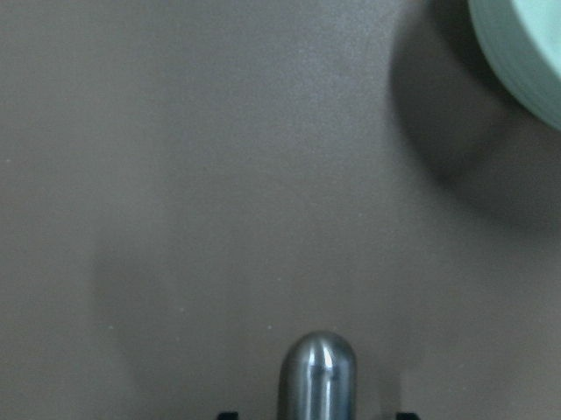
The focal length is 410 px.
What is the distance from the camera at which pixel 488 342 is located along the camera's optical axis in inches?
6.36

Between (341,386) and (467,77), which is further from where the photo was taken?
(467,77)

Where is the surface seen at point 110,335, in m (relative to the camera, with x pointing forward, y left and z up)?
(0.158, 0.067, -0.050)

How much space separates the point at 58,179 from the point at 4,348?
0.227 ft

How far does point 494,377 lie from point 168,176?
15.3cm

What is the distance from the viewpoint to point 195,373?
0.16m

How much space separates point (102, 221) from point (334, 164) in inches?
3.70

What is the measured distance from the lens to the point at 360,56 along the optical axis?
16.3cm

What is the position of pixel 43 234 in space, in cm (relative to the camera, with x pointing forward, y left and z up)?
(15.8, 9.3, -1.0)

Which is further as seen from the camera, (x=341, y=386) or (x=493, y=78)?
(x=493, y=78)

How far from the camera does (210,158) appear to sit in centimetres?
16.1

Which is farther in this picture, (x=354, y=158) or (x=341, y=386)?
(x=354, y=158)

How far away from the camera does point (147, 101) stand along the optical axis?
0.527 feet

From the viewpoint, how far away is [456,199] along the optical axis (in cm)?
16.3

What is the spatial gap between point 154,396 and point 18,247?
0.08 m

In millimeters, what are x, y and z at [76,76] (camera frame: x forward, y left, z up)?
(160, 81, 52)

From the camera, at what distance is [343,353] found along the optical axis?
14.5 cm

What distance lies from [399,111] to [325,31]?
4.4cm

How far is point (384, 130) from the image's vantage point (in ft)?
0.53

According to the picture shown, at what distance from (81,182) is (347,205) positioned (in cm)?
10.5

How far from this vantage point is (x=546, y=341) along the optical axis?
16.2 centimetres
